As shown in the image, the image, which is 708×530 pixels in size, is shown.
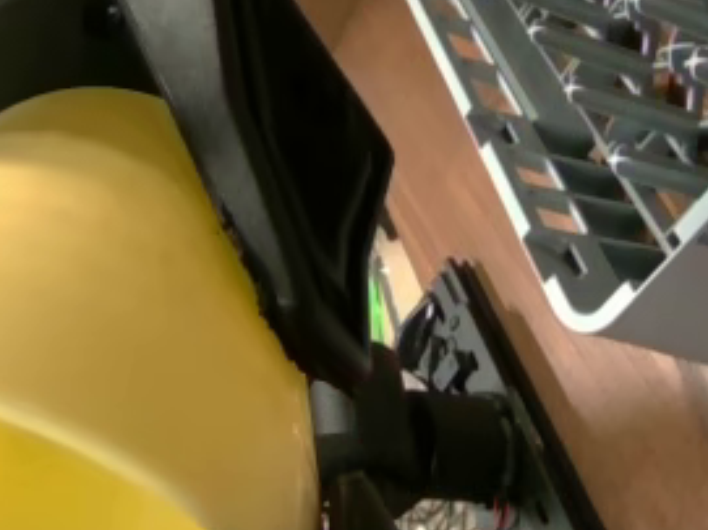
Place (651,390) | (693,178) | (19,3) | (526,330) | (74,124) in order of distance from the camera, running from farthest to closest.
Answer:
(526,330), (651,390), (693,178), (19,3), (74,124)

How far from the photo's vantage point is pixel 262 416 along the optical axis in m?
0.081

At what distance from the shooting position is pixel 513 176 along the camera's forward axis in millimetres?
433

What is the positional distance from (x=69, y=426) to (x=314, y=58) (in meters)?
0.097

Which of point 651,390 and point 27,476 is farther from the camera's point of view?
point 651,390

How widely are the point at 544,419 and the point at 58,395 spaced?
0.485 m

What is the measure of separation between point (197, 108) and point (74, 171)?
1.9cm

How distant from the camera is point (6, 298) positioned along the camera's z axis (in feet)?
0.222

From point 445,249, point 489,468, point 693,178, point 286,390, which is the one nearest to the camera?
point 286,390

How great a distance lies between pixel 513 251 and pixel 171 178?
492 millimetres

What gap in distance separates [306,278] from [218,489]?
0.118ft

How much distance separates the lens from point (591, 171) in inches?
18.42

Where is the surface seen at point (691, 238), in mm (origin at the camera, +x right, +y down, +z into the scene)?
(124, -10, 320)

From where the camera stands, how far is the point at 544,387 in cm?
53.0

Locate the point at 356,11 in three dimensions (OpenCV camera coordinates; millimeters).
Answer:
(2, -266, 875)

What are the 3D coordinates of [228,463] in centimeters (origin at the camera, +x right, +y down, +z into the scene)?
(-1.0, 1.6, 7.1)

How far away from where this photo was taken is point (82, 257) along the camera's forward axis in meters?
0.078

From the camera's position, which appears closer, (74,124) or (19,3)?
(74,124)

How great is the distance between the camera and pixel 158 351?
0.074m

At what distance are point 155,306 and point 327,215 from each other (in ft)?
0.164

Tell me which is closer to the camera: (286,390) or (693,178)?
(286,390)

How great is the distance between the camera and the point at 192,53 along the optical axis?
110 millimetres

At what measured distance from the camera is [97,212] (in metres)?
0.087
